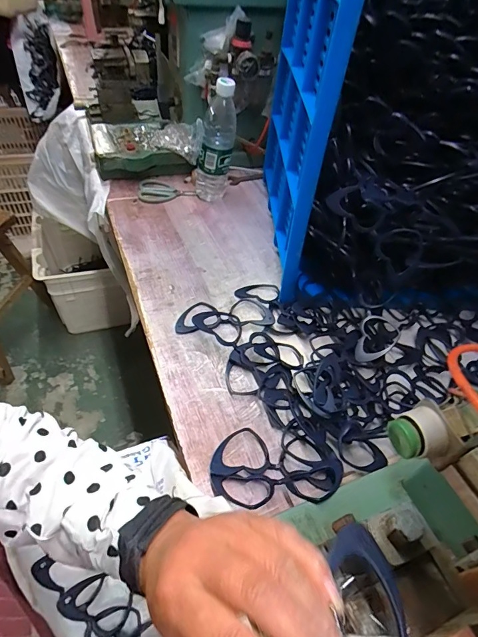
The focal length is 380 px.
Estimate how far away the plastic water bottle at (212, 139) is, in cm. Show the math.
Edge pixels: (227, 76), (206, 201)
True size: about 25.3 cm
Size in pixels = sqrt((227 - 206)^2 + (201 - 76)^2) = 127 px
Distance from the camera = focal length * true size / size in pixels = 380 * 25.3 / 127 = 75.7 cm
